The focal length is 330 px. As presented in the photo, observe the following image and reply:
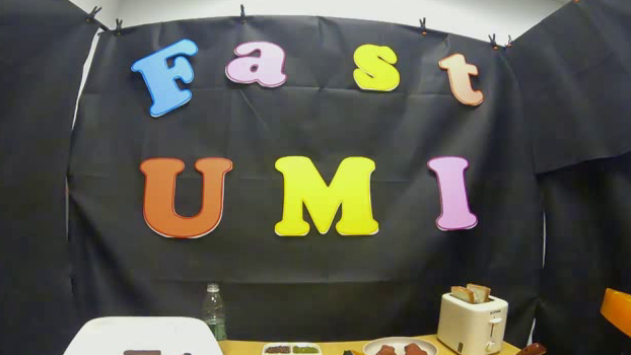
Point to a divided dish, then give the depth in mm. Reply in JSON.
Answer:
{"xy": [291, 353], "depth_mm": 681}

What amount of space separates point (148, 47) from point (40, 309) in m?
1.137

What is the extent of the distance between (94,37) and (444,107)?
54.92 inches

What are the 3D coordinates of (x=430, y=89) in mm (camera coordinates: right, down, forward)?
(428, -375, 1110)

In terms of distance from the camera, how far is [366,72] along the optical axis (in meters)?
1.113

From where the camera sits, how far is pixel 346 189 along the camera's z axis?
102.8cm

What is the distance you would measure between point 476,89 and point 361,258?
0.877 meters

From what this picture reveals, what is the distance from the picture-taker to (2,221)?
569 mm

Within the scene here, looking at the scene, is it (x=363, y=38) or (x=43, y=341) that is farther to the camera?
(x=363, y=38)

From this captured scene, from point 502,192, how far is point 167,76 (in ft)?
4.234

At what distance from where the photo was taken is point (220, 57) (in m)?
1.084

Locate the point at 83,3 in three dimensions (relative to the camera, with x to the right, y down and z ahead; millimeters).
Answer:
(-968, -941, 956)

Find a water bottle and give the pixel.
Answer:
(213, 313)

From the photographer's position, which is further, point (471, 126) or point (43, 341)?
point (471, 126)

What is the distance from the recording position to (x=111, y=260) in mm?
865

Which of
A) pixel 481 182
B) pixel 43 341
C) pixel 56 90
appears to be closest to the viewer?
pixel 43 341

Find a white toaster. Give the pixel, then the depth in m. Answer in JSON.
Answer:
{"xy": [472, 322], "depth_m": 0.608}

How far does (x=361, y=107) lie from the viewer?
108.1 centimetres

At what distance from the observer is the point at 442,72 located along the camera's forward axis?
3.736 ft

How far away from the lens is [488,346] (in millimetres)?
577
